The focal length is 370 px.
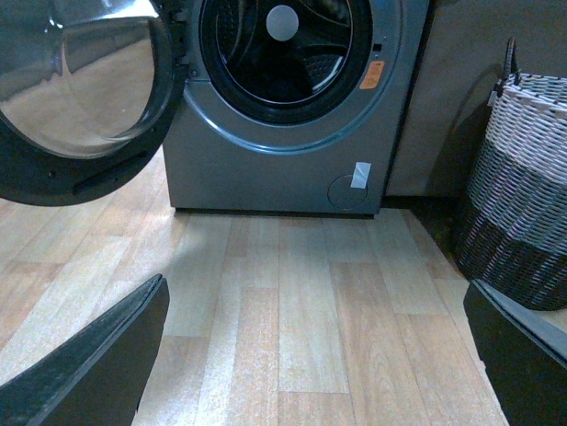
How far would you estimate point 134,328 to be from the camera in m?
0.081

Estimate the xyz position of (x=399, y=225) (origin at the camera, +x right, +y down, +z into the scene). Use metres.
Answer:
(0.353, 0.040, 1.121)

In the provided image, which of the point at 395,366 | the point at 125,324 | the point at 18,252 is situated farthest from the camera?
the point at 18,252

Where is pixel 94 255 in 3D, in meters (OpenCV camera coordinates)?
(-0.474, 0.106, 0.906)

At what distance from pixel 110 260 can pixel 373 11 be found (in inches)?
32.76

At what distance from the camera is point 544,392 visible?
7.5 centimetres

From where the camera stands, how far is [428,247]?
3.399ft

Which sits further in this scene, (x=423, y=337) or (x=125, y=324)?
(x=423, y=337)

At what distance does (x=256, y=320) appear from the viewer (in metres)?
0.766

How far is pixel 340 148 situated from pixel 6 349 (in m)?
0.856

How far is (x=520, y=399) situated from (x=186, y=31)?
873mm

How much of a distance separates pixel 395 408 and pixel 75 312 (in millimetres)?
652

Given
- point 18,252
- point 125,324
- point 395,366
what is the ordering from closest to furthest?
point 125,324 → point 395,366 → point 18,252

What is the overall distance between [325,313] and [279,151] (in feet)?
1.444

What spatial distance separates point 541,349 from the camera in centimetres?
7.5

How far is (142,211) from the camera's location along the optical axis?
1085 mm

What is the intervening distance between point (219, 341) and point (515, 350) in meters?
0.693

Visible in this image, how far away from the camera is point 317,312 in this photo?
0.801 metres

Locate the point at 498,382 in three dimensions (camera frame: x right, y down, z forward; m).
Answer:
(0.052, 0.041, 0.088)

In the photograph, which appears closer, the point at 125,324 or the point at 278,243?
the point at 125,324

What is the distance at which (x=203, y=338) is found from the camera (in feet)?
2.356

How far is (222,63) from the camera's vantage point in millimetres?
869

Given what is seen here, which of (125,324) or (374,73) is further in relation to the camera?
(374,73)
